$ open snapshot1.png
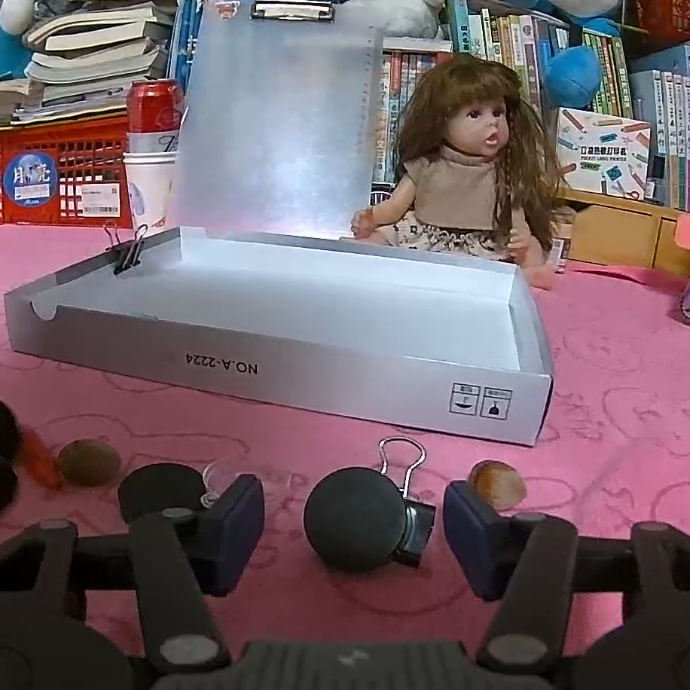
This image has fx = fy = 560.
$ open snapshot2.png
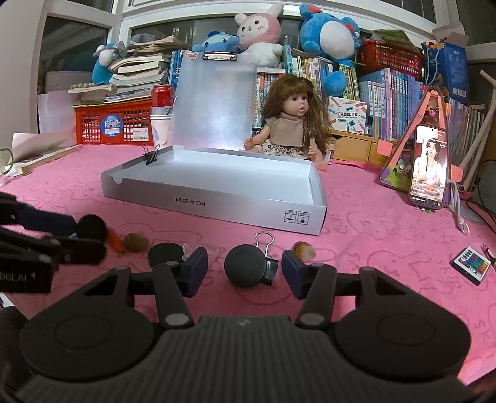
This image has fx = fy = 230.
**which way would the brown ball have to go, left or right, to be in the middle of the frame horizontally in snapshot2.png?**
right

